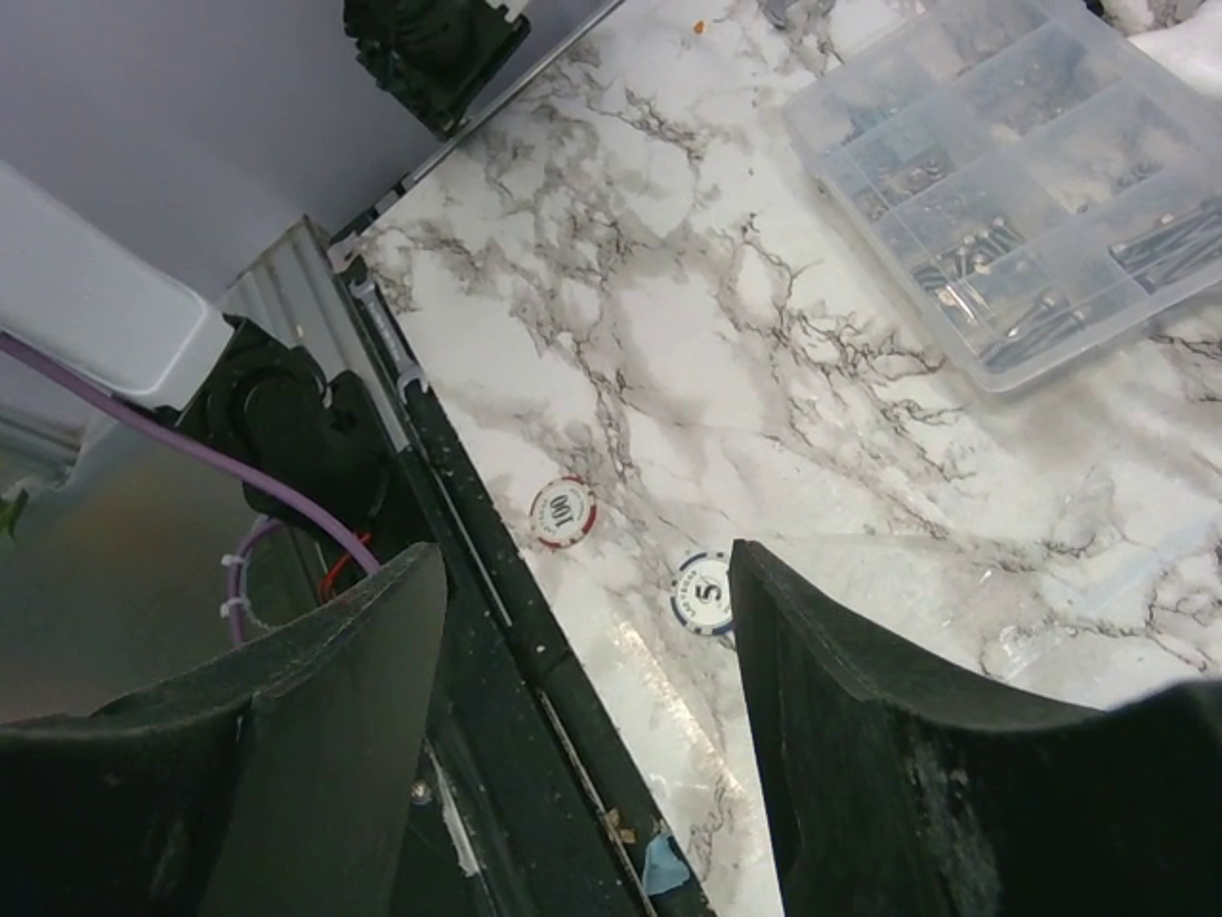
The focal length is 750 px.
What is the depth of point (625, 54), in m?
0.538
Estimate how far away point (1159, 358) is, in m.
0.313
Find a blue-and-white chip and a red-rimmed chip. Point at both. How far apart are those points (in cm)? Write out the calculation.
Blue-and-white chip: pixel (705, 595), depth ~ 35.6 cm
Red-rimmed chip: pixel (564, 509), depth ~ 40.9 cm
Offset across the image ~ 8.0 cm
Depth offset = 40.9 - 35.6 = 5.3 cm
Total distance = sqrt(offset across the image**2 + depth offset**2) = sqrt(8.0**2 + 5.3**2) = 9.6 cm
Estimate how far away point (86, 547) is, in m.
0.585
